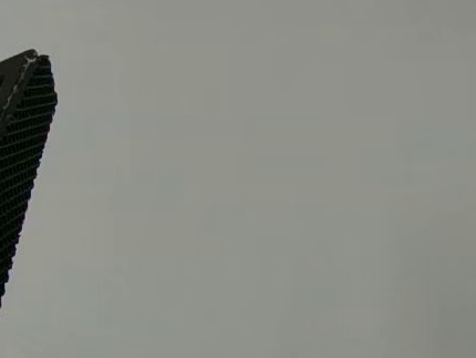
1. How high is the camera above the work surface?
The camera is at 216 millimeters.
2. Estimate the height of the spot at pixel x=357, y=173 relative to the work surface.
Its height is 0 millimeters.
